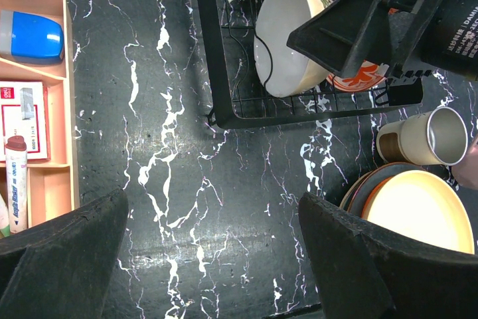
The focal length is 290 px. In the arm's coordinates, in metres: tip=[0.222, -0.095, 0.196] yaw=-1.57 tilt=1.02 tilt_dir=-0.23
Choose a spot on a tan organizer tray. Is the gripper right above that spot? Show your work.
Tan organizer tray: pixel (67, 100)
Where the gripper would land: (157, 193)
Offset right in the picture ≈ -0.090 m
Offset up in the picture ≈ 0.085 m
Picture right, in the arm's axes = (cos(yaw), sin(yaw)) = (cos(-1.57), sin(-1.57)) = (0.001, -1.000)
Picture up, in the arm's axes = (-sin(yaw), cos(yaw)) = (1.000, 0.001)
Move = offset right * picture right + offset up * picture up = -0.090 * (0.001, -1.000) + 0.085 * (1.000, 0.001) = (0.085, 0.090) m
Target = tip + move = (0.222, -0.095) + (0.085, 0.090) = (0.307, -0.005) m
Distance to move = sqrt(0.085^2 + 0.090^2) = 0.124 m
Lined up (within 0.02 m)? 0.124 >= 0.02, so no
